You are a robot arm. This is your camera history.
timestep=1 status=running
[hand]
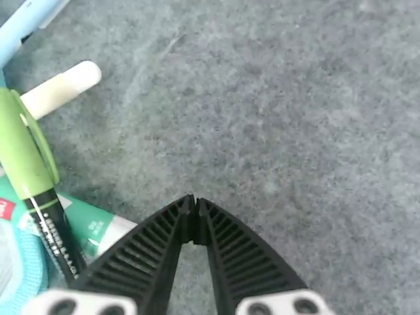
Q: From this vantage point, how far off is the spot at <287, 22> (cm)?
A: 15.8
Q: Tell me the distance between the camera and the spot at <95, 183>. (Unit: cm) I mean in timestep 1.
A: 15.9
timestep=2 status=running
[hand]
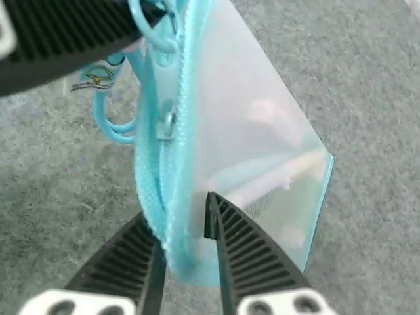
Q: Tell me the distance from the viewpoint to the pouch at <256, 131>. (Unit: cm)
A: 25.1
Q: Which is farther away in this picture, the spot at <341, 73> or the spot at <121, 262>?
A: spot at <341, 73>
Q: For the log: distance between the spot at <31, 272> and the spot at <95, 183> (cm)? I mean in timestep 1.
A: 5.1
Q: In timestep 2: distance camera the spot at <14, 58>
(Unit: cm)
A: 7.2
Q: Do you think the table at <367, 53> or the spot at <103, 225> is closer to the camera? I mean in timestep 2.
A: spot at <103, 225>
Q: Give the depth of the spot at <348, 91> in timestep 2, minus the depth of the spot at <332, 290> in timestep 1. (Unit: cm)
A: 15.7
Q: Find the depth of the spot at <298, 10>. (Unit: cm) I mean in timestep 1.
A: 15.8
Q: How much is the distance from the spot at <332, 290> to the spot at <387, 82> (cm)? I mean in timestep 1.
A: 10.6
